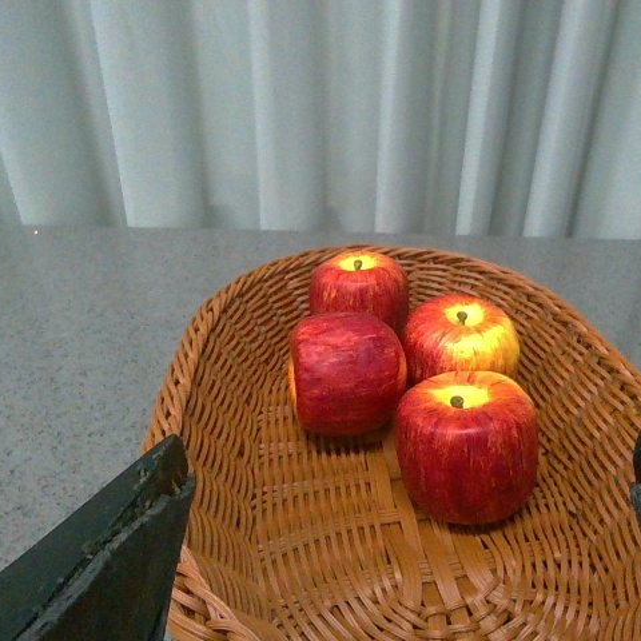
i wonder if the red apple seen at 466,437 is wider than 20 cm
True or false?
false

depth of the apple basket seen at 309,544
24.5 cm

